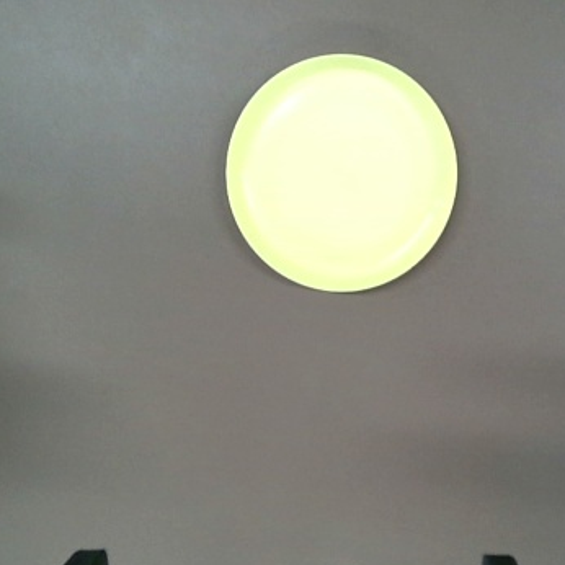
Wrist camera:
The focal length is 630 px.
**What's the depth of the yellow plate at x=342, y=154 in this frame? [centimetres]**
I'd say 51.3 centimetres.

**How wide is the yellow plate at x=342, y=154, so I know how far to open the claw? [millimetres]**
Around 184 millimetres across.

